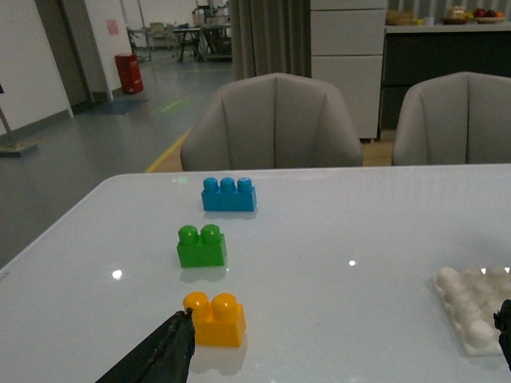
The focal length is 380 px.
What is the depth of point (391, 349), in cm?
41.1
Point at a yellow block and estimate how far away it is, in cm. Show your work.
Position in the image: (215, 320)
Edge pixels: (214, 296), (214, 346)
Apparent span = 346 - 296 = 50 px
Real span ~ 5.7 cm
Distance = focal length * real span / apparent span = 380 * 5.7 / 50 = 43.3 cm
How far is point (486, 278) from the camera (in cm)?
47.9
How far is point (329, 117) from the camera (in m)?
0.942
